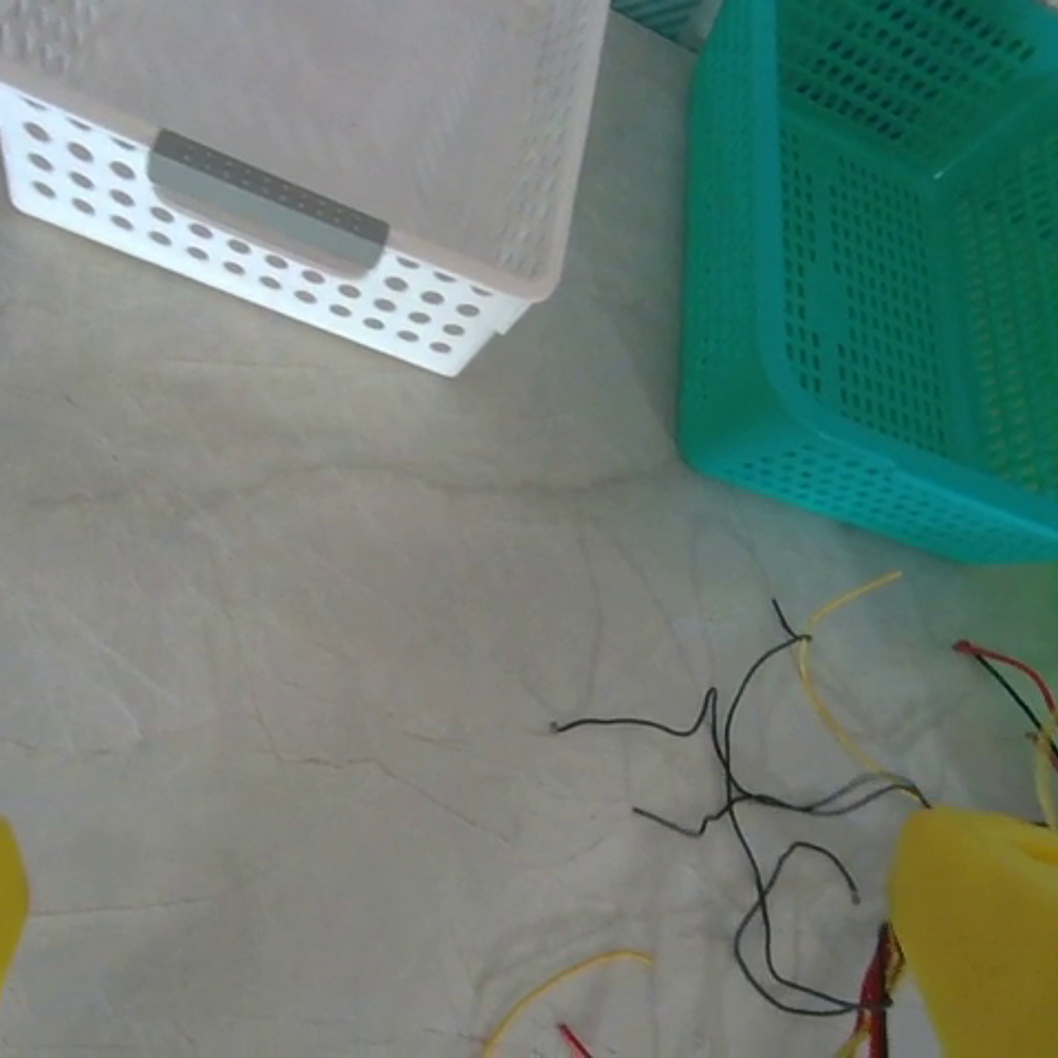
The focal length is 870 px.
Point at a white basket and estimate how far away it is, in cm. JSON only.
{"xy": [413, 247], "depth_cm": 29.5}
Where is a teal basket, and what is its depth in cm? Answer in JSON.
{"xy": [924, 362], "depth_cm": 50.6}
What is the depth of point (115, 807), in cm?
28.0
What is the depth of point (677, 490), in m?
0.410
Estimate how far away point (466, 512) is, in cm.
36.5
